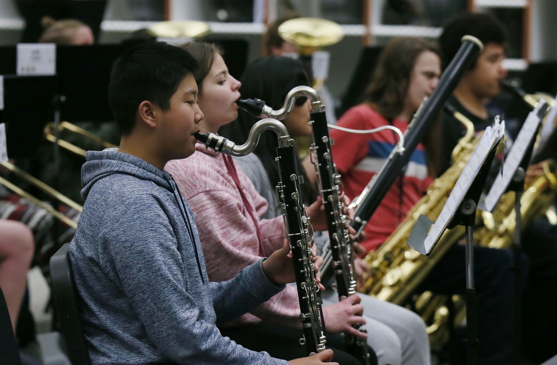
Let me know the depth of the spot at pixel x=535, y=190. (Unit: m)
3.269 metres.
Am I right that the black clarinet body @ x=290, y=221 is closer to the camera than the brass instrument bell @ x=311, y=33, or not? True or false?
True.
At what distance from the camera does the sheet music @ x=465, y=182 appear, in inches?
82.3 inches.
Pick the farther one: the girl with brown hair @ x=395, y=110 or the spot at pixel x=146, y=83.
The girl with brown hair @ x=395, y=110.
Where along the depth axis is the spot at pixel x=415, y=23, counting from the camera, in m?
4.874 metres.
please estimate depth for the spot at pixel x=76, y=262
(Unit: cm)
192.2 centimetres.
